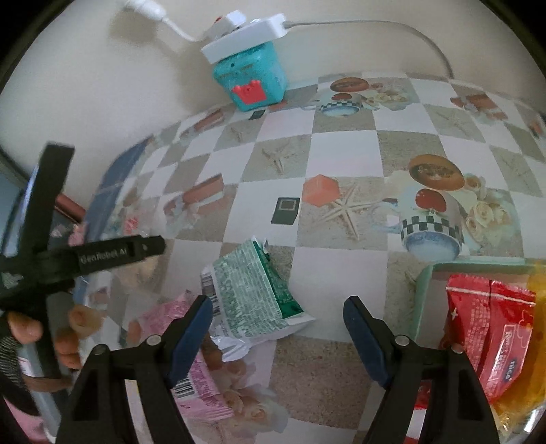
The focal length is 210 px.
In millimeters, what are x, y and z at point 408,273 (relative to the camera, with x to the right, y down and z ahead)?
(86, 21, 116)

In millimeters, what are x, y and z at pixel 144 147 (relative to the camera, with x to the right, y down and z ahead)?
(-311, -219, 386)

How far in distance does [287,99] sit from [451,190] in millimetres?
235

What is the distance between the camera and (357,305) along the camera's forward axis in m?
0.092

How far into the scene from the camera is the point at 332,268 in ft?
0.451

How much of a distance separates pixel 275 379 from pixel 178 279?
128mm

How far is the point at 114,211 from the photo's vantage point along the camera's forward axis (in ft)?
1.050

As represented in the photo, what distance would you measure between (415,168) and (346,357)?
15.5 cm

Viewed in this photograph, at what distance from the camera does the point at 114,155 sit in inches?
19.19

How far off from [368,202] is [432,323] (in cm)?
9.8

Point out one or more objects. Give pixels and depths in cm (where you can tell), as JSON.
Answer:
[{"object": "red packet", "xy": [491, 335]}, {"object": "teal tray", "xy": [423, 297], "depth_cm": 8.3}, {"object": "pink packet", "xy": [191, 386], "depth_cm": 10.7}, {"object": "green snack packet", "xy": [248, 290], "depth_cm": 12.3}]

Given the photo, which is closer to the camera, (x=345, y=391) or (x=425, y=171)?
(x=345, y=391)

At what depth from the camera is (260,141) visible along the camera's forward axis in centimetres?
22.0

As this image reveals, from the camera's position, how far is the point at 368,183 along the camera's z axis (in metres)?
0.152

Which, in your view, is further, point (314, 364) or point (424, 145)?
point (424, 145)

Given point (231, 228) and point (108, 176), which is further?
point (108, 176)

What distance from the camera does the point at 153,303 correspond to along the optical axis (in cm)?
18.7

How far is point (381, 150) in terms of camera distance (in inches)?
6.24
